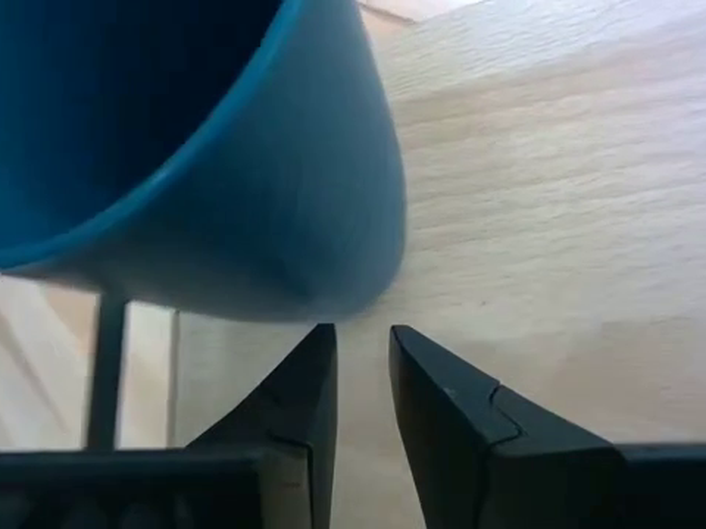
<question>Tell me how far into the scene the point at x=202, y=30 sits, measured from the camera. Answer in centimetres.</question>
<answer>11 cm</answer>
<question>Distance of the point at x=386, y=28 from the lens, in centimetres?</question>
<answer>36 cm</answer>
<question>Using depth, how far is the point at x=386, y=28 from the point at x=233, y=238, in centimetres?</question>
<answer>35 cm</answer>
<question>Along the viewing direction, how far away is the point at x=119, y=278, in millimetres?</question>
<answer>65 mm</answer>
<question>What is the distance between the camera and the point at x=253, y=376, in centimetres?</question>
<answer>15 cm</answer>
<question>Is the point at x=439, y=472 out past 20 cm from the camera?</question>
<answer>No</answer>
